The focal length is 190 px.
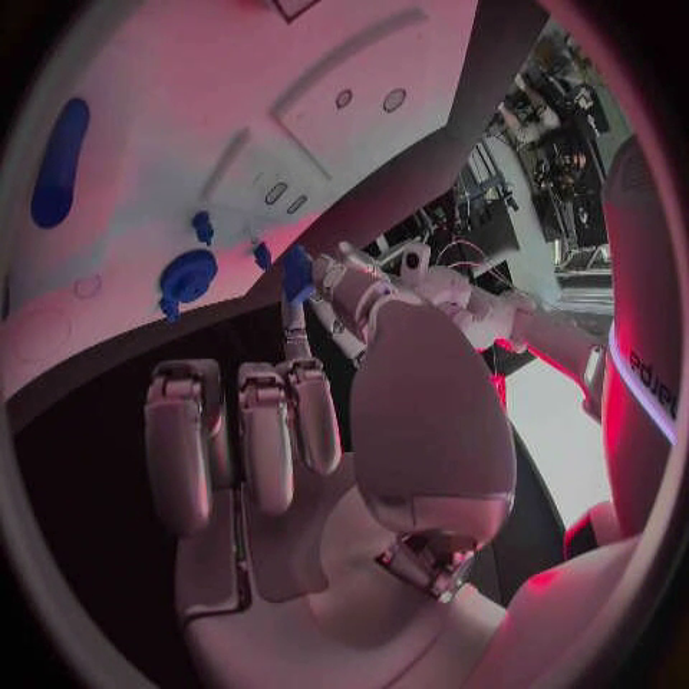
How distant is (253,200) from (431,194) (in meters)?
0.506

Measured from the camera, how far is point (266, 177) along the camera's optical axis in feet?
0.403

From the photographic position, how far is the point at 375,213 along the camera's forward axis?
374 millimetres

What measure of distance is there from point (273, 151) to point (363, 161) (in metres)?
0.115

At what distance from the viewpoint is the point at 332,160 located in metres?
0.148

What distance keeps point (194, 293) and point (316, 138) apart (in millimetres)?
168

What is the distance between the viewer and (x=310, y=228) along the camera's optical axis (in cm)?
28.1

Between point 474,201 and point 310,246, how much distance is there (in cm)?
142.7

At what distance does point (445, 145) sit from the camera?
22.4 centimetres

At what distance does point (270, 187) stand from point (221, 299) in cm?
20.6

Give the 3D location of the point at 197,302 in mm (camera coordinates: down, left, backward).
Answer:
(-49, 205, -229)

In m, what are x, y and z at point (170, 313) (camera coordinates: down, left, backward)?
(-0.028, 0.190, -0.164)

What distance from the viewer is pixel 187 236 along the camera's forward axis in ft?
0.400

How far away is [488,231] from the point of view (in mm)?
1052

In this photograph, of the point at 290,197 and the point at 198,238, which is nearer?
the point at 198,238

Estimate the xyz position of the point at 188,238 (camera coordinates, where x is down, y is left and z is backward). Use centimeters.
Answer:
(-7.3, 13.0, -12.6)

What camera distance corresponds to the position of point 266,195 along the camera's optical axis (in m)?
0.142

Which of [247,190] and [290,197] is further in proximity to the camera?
[290,197]

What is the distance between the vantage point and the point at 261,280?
1.137 ft

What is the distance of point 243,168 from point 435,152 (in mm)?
306
